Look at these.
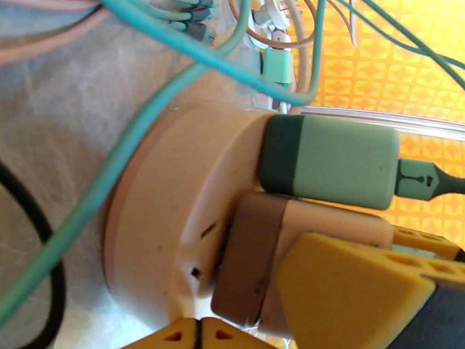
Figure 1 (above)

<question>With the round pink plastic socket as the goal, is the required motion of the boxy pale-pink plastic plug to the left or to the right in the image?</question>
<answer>left</answer>
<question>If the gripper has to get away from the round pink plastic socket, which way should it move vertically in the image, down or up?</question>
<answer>down</answer>
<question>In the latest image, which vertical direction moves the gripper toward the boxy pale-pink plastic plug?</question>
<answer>up</answer>
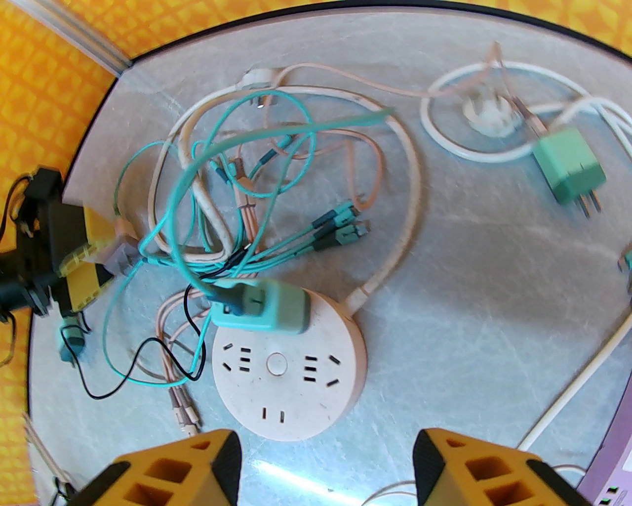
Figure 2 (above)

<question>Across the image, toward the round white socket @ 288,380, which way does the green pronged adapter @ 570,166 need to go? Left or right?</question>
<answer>left</answer>
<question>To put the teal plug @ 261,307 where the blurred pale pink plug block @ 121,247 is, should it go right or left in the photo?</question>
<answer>left</answer>
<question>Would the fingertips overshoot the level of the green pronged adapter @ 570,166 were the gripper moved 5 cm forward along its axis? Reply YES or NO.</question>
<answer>NO</answer>
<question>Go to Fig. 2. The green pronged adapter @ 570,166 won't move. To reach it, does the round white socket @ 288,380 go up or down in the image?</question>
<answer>up</answer>
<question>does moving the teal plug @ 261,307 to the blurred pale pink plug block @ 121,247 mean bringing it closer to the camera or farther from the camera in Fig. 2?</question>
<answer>farther</answer>
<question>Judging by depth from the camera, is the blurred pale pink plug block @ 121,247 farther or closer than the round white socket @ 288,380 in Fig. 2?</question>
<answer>farther</answer>
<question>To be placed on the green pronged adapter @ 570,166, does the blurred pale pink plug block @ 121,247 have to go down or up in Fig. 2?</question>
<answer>up</answer>
